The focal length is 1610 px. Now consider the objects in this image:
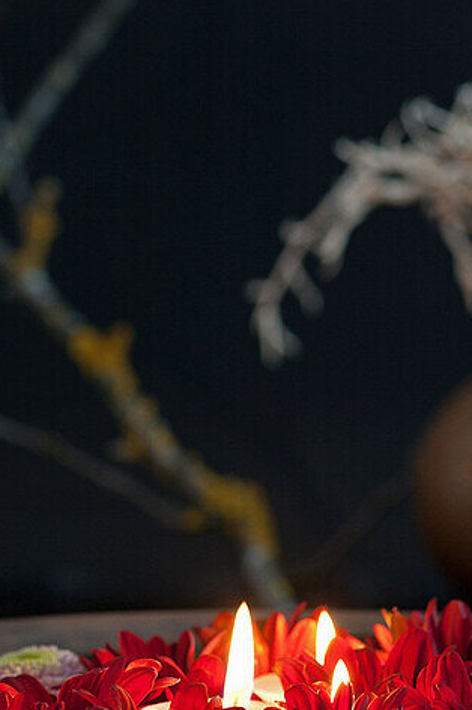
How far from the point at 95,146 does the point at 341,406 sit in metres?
0.37

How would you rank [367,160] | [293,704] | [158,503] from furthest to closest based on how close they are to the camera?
[158,503] → [367,160] → [293,704]

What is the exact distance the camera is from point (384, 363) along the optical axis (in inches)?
65.9

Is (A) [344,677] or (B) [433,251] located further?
(B) [433,251]

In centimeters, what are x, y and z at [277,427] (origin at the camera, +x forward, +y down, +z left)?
(170, 8, -4)

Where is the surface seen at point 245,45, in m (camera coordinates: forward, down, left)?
(1.67, -0.32, -0.01)

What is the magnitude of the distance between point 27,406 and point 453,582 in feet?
2.39

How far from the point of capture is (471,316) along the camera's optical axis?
1656mm

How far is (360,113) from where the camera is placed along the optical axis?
167 centimetres

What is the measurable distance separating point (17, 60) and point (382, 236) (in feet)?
1.38

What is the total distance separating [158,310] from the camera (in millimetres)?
1690

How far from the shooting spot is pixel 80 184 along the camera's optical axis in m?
1.69

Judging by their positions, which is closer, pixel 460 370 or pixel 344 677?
pixel 344 677

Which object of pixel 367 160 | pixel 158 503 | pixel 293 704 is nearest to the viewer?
pixel 293 704

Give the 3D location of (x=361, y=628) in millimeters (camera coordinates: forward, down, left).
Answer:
(688, 116, -54)

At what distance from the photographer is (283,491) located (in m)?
1.70

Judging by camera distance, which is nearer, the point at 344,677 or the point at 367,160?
the point at 344,677

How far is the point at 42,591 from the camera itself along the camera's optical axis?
1.35 m

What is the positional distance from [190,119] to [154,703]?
1.20 meters

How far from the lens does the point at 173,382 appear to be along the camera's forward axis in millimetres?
1693

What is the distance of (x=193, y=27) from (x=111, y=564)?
0.57m

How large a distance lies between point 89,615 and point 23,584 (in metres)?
0.83

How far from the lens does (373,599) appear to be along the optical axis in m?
1.30
